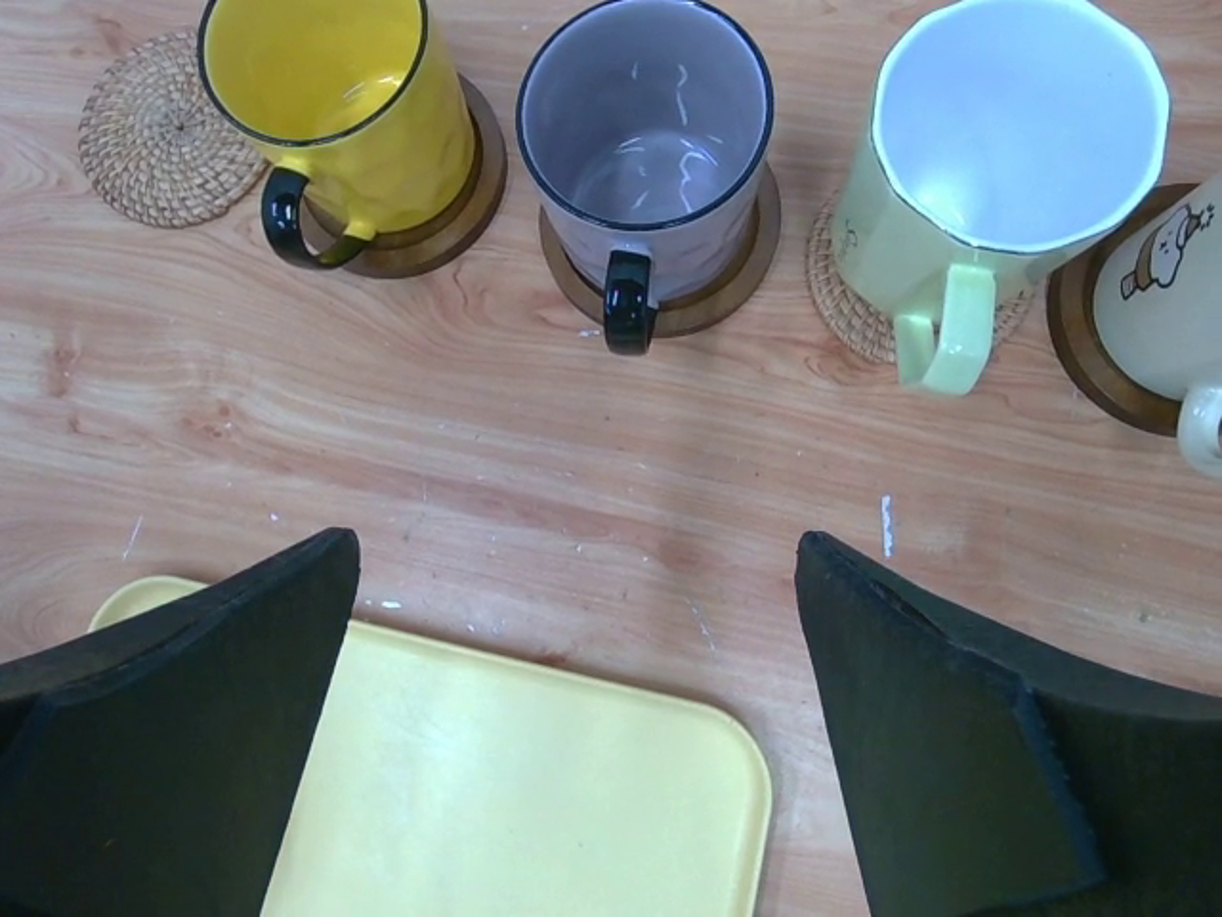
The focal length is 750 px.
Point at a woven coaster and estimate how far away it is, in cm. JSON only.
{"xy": [163, 157], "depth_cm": 37.2}
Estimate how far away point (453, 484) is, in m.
0.34
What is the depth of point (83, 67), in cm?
39.0
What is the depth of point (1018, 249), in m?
0.21
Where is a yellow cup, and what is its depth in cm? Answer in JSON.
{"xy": [346, 94], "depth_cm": 34.6}
